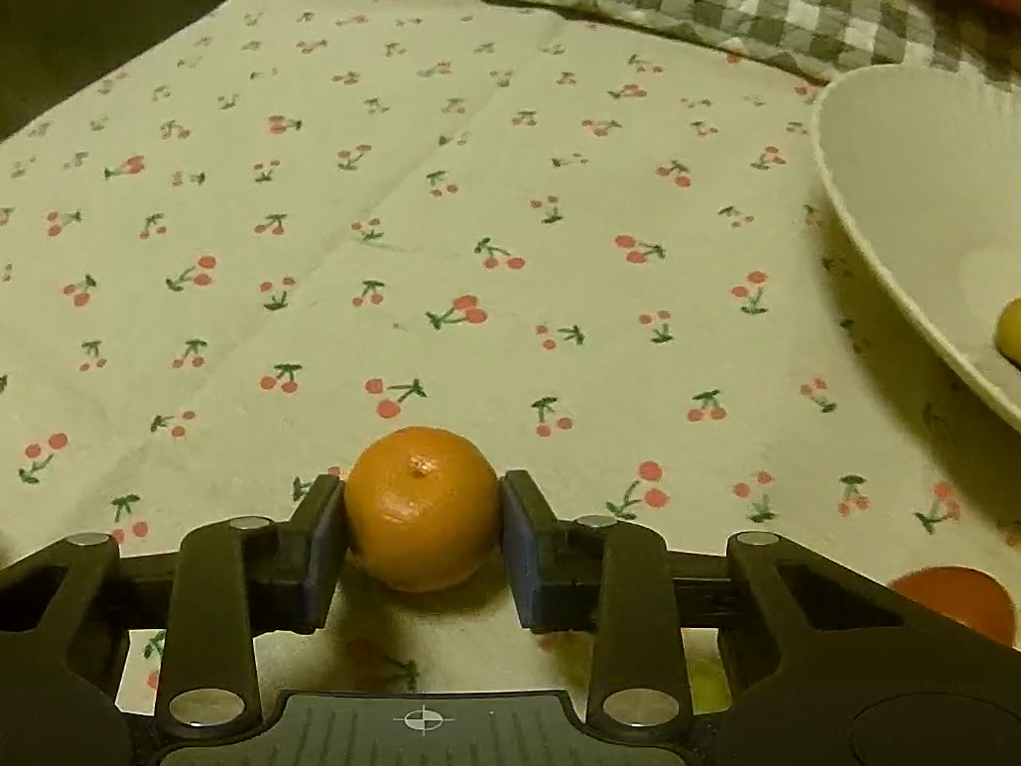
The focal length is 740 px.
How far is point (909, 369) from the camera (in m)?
0.194
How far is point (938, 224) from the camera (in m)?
0.227
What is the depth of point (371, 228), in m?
0.252
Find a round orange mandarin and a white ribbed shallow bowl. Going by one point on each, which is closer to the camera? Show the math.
Round orange mandarin: at (422, 509), depth: about 12.8 cm
White ribbed shallow bowl: at (951, 182), depth: about 23.6 cm
Comparison: 12.8 < 23.6
Closer: round orange mandarin
